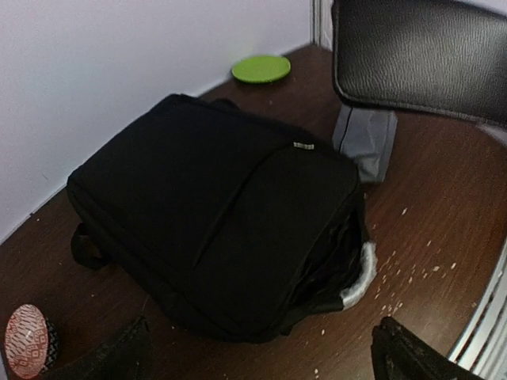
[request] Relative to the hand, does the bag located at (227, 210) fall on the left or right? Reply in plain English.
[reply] For the bag located at (227, 210), it's left.
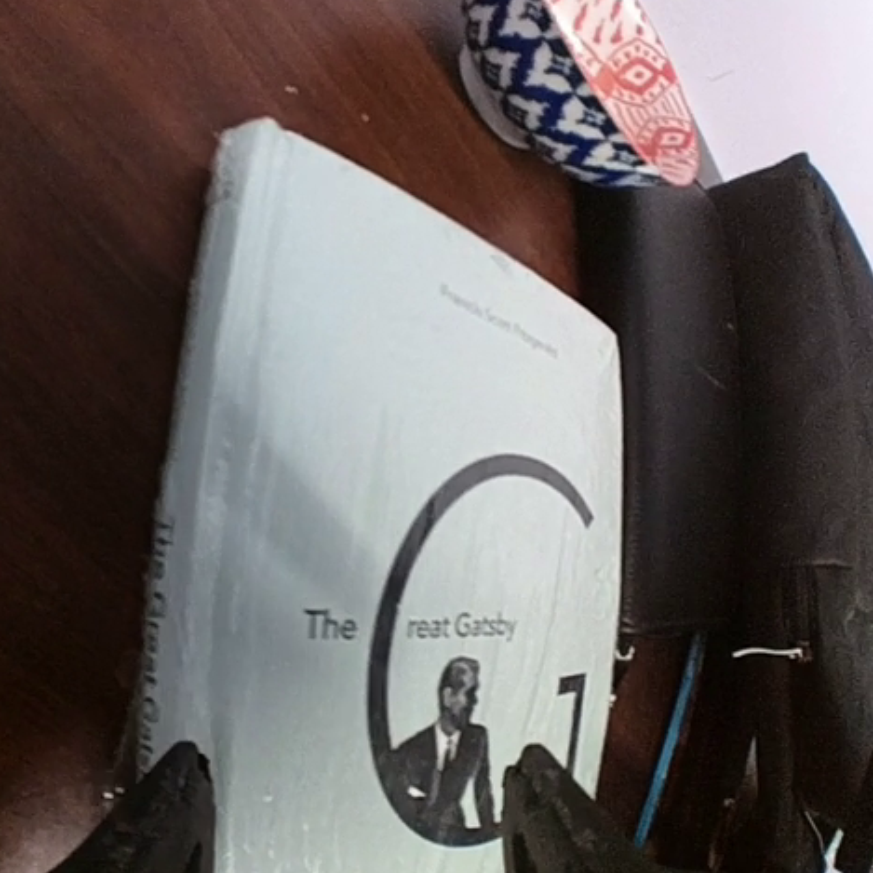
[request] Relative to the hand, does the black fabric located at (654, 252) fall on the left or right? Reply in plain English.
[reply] For the black fabric located at (654, 252), it's right.
